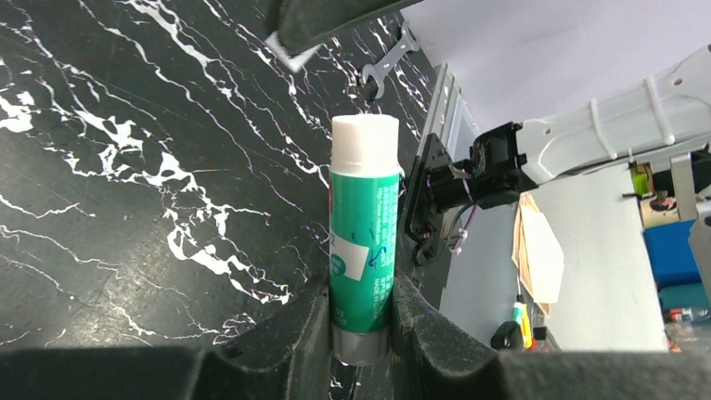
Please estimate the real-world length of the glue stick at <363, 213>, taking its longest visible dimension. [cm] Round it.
7 centimetres
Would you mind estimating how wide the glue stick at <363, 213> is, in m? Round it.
0.02 metres
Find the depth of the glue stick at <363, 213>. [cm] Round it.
11 centimetres
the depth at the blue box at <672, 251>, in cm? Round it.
224 centimetres
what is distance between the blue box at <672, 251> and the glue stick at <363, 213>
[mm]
2746 millimetres
